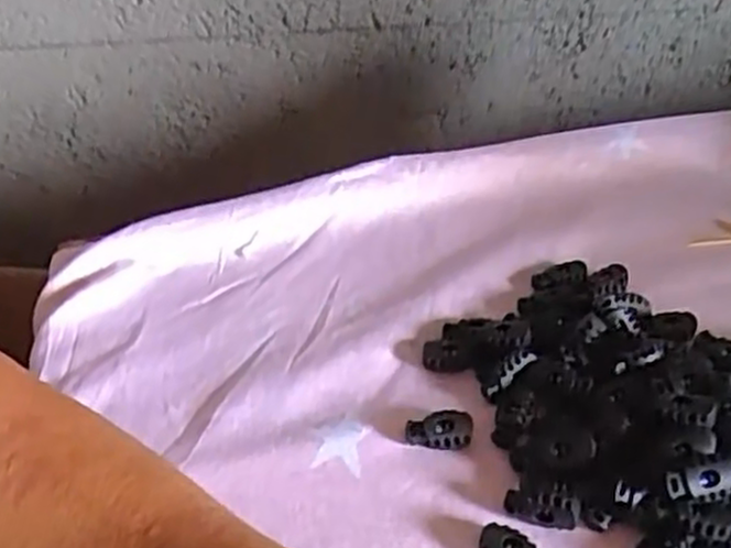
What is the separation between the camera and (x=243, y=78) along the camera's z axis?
0.77m

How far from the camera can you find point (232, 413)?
14.92 inches

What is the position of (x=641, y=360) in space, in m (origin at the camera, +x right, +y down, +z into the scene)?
(0.121, 0.038, 0.365)

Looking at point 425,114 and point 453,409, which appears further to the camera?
point 425,114

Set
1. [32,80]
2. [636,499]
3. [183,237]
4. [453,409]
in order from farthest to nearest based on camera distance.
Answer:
1. [32,80]
2. [183,237]
3. [453,409]
4. [636,499]

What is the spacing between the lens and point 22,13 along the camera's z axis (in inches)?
27.87

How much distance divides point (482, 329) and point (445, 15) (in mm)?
439

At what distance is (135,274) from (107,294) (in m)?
0.02

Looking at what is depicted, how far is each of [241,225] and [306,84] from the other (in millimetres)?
349

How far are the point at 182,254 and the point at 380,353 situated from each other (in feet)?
0.42

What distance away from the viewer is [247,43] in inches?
29.36

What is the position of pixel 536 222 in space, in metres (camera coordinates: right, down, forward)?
(0.096, -0.029, 0.468)

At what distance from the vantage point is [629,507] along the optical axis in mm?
324

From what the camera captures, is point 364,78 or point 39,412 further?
point 364,78

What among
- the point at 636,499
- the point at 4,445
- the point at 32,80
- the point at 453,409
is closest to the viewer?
the point at 4,445

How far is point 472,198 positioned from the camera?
0.48m

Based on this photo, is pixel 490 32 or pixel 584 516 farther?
pixel 490 32

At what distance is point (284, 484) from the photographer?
35.0 cm

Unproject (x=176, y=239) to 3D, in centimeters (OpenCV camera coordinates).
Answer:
(-10.2, -1.9, 45.1)

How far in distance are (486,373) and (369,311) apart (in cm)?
7.2

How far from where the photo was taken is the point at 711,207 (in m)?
0.47

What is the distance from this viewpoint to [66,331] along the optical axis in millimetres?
423

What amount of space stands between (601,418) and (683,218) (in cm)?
16.5
